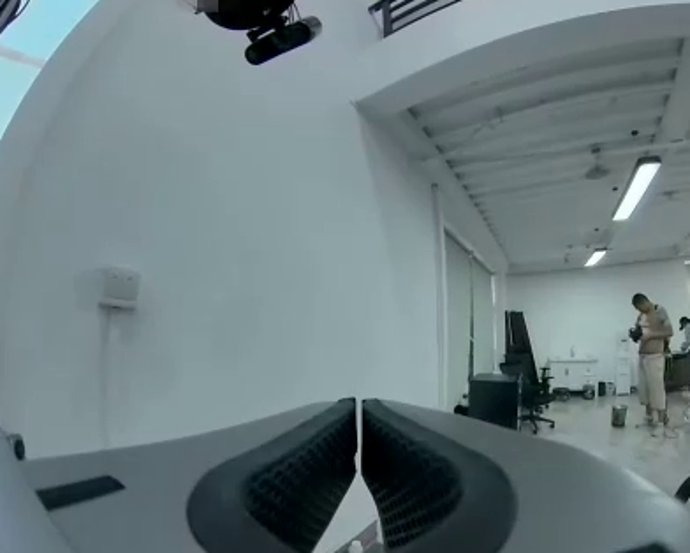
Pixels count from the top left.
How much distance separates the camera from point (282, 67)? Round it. 92 centimeters
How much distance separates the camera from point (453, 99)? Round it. 146 centimeters
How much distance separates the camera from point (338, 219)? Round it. 114 centimeters
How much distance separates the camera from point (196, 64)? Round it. 65 centimeters
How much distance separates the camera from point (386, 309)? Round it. 139 centimeters
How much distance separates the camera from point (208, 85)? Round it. 69 centimeters
